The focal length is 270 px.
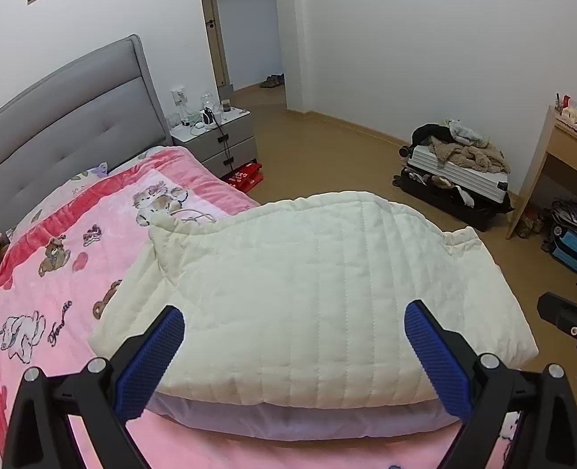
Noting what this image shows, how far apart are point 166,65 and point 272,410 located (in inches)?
68.75

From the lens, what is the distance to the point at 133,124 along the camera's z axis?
120.1cm

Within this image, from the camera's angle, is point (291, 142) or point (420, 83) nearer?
point (420, 83)

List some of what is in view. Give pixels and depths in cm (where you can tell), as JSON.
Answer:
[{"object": "cream quilted garment", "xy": [308, 303], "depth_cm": 23.5}, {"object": "nightstand", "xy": [216, 134], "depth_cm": 142.5}, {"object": "grey headboard", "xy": [47, 130]}, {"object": "pink cartoon blanket", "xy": [56, 289]}]

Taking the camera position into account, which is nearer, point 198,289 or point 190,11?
point 198,289

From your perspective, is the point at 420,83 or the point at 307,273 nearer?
the point at 307,273

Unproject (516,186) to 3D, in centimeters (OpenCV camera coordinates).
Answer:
(144.6, -30.6, 126.7)

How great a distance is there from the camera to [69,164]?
102.2 cm

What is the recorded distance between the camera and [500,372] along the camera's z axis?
5.6cm

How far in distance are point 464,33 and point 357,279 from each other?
1685 millimetres

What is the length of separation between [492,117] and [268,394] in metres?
1.77

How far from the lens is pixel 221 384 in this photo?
211mm

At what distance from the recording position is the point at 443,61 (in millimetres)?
1211

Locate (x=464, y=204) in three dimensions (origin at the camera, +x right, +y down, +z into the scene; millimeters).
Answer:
(926, -159, 1222)

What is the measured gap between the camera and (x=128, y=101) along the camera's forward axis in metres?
1.14

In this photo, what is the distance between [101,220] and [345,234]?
88.9 centimetres

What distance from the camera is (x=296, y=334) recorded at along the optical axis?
0.726ft

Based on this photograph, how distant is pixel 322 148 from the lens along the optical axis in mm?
1964
